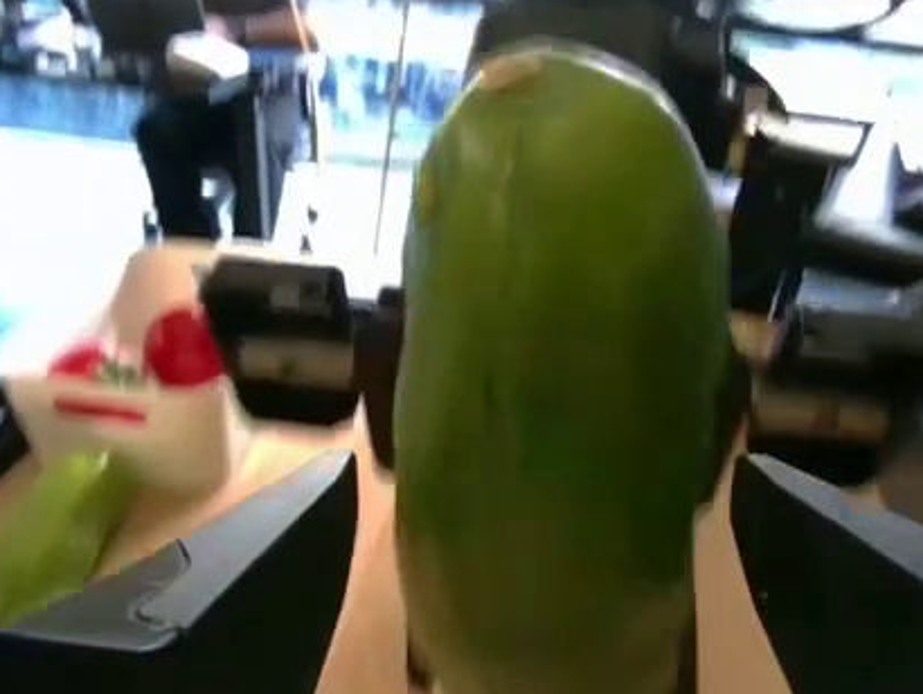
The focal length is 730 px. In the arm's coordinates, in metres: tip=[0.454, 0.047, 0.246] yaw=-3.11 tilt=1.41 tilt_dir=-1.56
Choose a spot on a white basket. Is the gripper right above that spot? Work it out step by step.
White basket: at (172, 429)
Where the gripper would land: (553, 483)
Error right in the picture ~ -0.181 m
Error up in the picture ~ 0.266 m
Picture right, in the arm's axes = (cos(yaw), sin(yaw)) = (cos(-3.11), sin(-3.11)) = (-1.000, -0.032)
Picture up, in the arm's axes = (-sin(yaw), cos(yaw)) = (0.032, -1.000)
Move = error right * picture right + error up * picture up = -0.181 * (-1.000, -0.032) + 0.266 * (0.032, -1.000) = (0.190, -0.260) m
Target = tip + move = (0.454, 0.047) + (0.190, -0.260) = (0.644, -0.213) m
Length of the move = sqrt(0.190**2 + (-0.260)**2) = 0.322 m
Lined up (within 0.02 m)? 0.322 >= 0.02, so no
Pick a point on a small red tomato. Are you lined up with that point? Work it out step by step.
Small red tomato: at (82, 361)
Where the gripper would land: (553, 483)
Error right in the picture ~ -0.250 m
Error up in the picture ~ 0.306 m
Picture right, in the arm's axes = (cos(yaw), sin(yaw)) = (cos(-3.11), sin(-3.11)) = (-1.000, -0.032)
Picture up, in the arm's axes = (-sin(yaw), cos(yaw)) = (0.032, -1.000)
Move = error right * picture right + error up * picture up = -0.250 * (-1.000, -0.032) + 0.306 * (0.032, -1.000) = (0.260, -0.298) m
Target = tip + move = (0.454, 0.047) + (0.260, -0.298) = (0.714, -0.251) m
Length of the move = sqrt(0.260**2 + (-0.298)**2) = 0.395 m
Lined up (within 0.02 m)? 0.395 >= 0.02, so no
